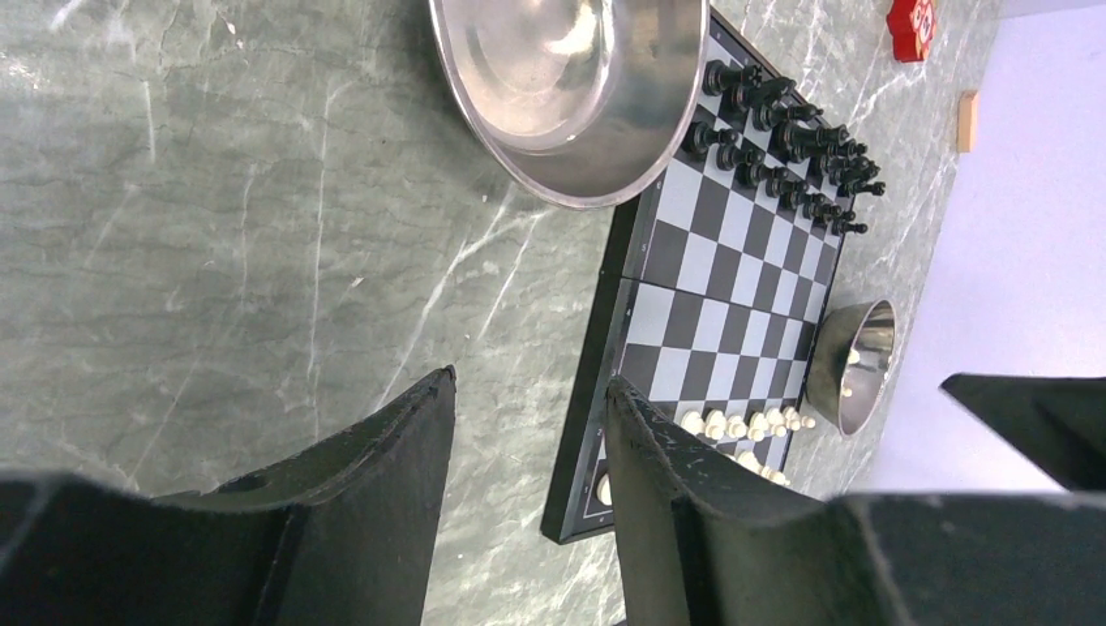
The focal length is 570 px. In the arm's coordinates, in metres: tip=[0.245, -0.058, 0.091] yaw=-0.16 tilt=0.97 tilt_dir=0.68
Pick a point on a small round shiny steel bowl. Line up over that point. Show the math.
Small round shiny steel bowl: at (574, 72)
Spot straight below the gripper: (377, 325)
Gap right in the picture ≈ 0.095 m
Gap up in the picture ≈ 0.098 m
Picture right, in the arm's axes = (cos(yaw), sin(yaw)) = (cos(-0.16), sin(-0.16)) = (0.987, -0.159)
Picture up, in the arm's axes = (-sin(yaw), cos(yaw)) = (0.159, 0.987)
Move = gap right × picture right + gap up × picture up = 0.095 × (0.987, -0.159) + 0.098 × (0.159, 0.987) = (0.109, 0.082) m
Goal = tip + move = (0.245, -0.058) + (0.109, 0.082) = (0.354, 0.024) m
Distance to move = √(0.109² + 0.082²) = 0.136 m
Lined up already (within 0.02 m)? 0.136 ≥ 0.02, so no
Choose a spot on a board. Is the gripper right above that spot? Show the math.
Board: at (720, 264)
Spot straight below the gripper: (377, 325)
Gap right in the picture ≈ 0.212 m
Gap up in the picture ≈ 0.006 m
Picture right, in the arm's axes = (cos(yaw), sin(yaw)) = (cos(-0.16), sin(-0.16)) = (0.987, -0.159)
Picture up, in the arm's axes = (-sin(yaw), cos(yaw)) = (0.159, 0.987)
Move = gap right × picture right + gap up × picture up = 0.212 × (0.987, -0.159) + 0.006 × (0.159, 0.987) = (0.210, -0.028) m
Goal = tip + move = (0.245, -0.058) + (0.210, -0.028) = (0.455, -0.086) m
Distance to move = √(0.210² + (-0.028)²) = 0.212 m
Lined up (within 0.02 m)? 0.212 ≥ 0.02, so no
